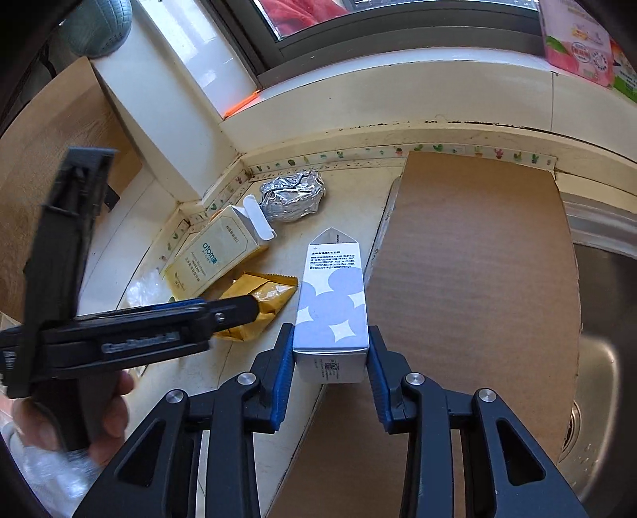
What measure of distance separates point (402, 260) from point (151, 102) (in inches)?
14.28

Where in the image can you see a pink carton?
(577, 43)

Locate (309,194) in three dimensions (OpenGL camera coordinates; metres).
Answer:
(-0.014, 0.075, -0.240)

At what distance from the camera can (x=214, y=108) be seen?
0.957 feet

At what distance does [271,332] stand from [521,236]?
20.4cm

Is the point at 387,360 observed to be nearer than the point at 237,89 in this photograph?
Yes

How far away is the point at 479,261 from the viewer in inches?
5.61

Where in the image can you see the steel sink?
(605,318)

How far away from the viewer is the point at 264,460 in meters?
0.131

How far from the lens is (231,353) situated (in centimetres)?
19.2

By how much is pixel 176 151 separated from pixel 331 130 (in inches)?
8.51

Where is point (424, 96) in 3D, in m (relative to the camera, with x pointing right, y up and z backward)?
(0.106, 0.182, -0.199)

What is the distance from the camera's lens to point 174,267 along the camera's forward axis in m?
0.229

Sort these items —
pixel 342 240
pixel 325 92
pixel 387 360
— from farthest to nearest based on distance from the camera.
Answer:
1. pixel 325 92
2. pixel 342 240
3. pixel 387 360

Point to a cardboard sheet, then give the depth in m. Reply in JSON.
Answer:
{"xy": [477, 279], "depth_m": 0.138}

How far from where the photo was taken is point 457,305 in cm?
13.5

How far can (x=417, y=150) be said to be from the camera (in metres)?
0.240

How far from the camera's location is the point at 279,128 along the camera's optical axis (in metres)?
0.298

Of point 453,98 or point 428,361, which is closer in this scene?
point 428,361

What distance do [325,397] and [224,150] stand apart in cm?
37.1
